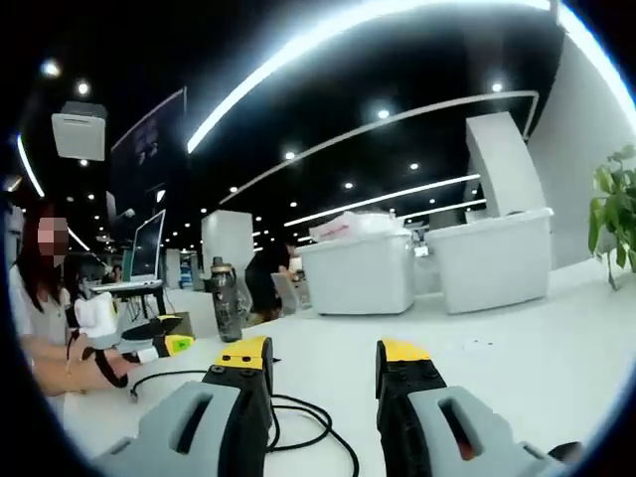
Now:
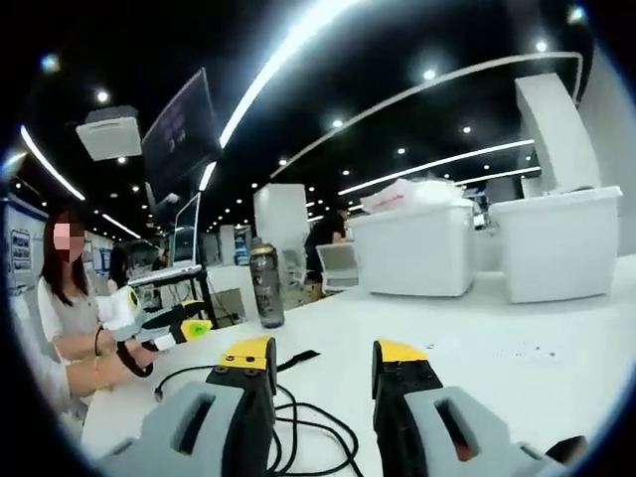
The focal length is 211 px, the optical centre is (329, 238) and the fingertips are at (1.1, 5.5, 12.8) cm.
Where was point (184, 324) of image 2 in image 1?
[167, 339]
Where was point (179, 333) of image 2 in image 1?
[163, 347]
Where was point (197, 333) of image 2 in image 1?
[180, 348]
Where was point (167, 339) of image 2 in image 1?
[150, 352]
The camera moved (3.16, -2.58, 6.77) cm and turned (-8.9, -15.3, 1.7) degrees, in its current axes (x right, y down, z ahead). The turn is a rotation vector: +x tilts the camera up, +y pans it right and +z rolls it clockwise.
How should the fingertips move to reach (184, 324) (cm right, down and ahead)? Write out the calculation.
Match in image 1: (167, 339)
Lens distortion: too large to triangulate
Estimated depth ≈ 23.1 cm
Right of the camera ≈ -20.9 cm
Down from the camera ≈ 12.4 cm
Offset = (right, down, depth) - fingertips = (-20.9, 12.4, 23.1) - (1.1, 5.5, 12.8) = (-22.0, 6.9, 10.3) cm
Is that point where the fingertips would close? no
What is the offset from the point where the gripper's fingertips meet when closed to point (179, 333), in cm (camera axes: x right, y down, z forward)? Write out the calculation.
Match in image 1: (163, 347)
Lens distortion: too large to triangulate
Estimated depth ≈ 21.7 cm
Right of the camera ≈ -21.1 cm
Down from the camera ≈ 13.3 cm
Offset = (right, down, depth) - fingertips = (-21.1, 13.3, 21.7) - (1.1, 5.5, 12.8) = (-22.2, 7.8, 8.9) cm
Is that point where the fingertips would close? no
